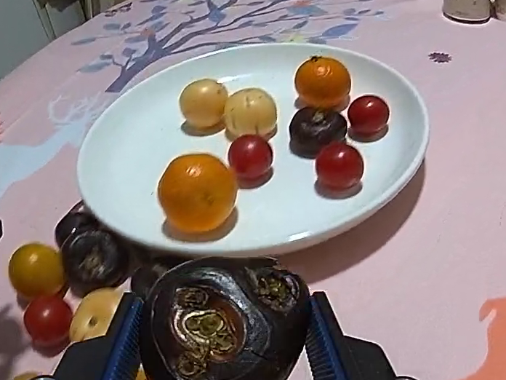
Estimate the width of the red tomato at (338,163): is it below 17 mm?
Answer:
No.
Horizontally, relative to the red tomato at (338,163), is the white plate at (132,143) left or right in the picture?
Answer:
Left.
